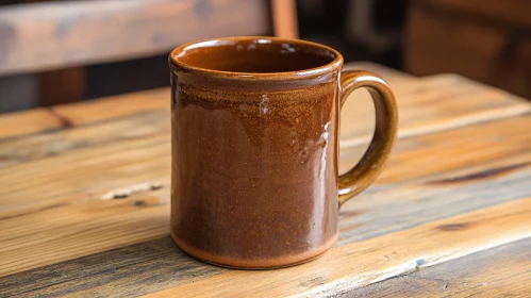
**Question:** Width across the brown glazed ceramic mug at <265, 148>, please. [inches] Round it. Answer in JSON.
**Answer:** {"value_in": 4}

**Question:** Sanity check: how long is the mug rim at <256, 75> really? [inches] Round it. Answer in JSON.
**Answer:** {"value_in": 3}

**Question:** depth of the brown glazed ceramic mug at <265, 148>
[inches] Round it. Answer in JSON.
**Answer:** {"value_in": 21}

